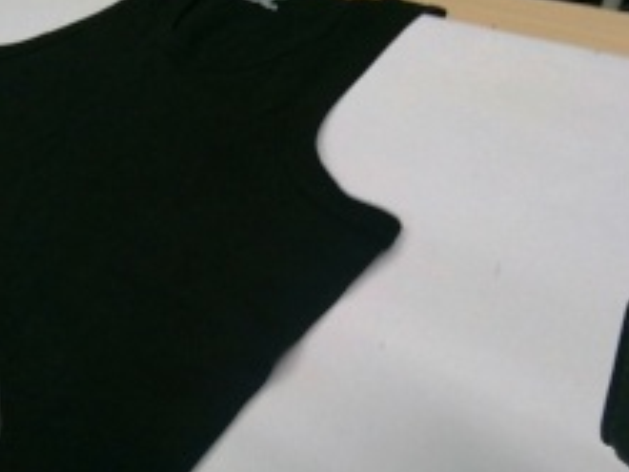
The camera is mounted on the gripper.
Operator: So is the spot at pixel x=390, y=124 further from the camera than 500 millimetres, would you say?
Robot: nope
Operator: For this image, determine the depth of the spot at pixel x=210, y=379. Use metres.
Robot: 0.224 metres or so.
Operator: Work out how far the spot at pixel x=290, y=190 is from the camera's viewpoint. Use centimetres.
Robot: The spot at pixel x=290, y=190 sits about 29.5 centimetres away.
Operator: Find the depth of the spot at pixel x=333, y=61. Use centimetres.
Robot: Looks like 37.9 centimetres.
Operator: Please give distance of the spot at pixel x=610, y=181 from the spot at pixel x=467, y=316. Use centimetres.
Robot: It's about 10.5 centimetres.
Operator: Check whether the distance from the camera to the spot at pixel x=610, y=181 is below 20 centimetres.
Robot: nope
